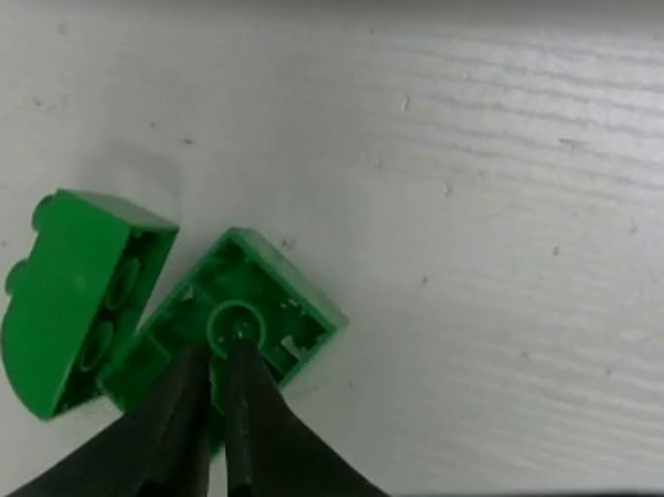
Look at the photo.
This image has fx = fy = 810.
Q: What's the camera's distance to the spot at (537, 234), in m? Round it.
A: 0.18 m
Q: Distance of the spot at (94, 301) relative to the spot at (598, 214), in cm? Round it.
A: 11 cm
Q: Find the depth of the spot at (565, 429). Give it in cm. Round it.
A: 18 cm
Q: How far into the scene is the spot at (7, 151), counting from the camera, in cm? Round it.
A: 20 cm
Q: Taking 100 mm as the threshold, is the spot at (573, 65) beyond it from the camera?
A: yes
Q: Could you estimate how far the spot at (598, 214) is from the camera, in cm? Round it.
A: 18 cm
